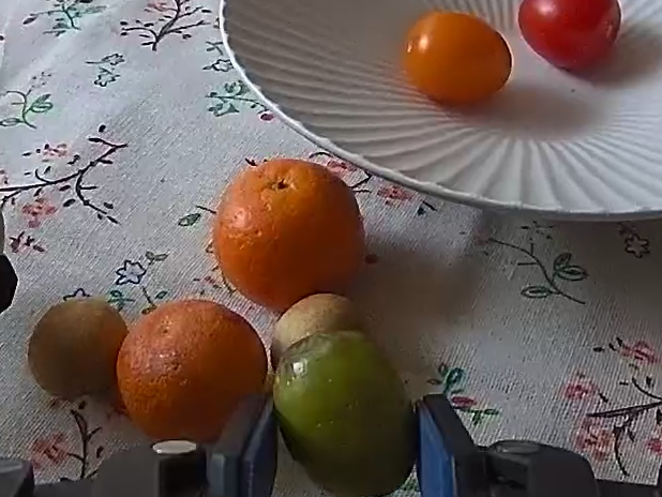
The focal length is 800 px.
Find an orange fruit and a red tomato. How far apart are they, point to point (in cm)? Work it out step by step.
Orange fruit: pixel (287, 228), depth ≈ 20.1 cm
Red tomato: pixel (567, 15), depth ≈ 27.3 cm
Gap across the image ≈ 12.2 cm
Depth gap = 27.3 − 20.1 = 7.2 cm
Straight-line distance = √(gap across the image² + depth gap²) = √(12.2² + 7.2²) = 14.2 cm
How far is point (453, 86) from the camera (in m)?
0.26
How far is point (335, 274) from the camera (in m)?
0.21
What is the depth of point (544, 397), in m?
0.20
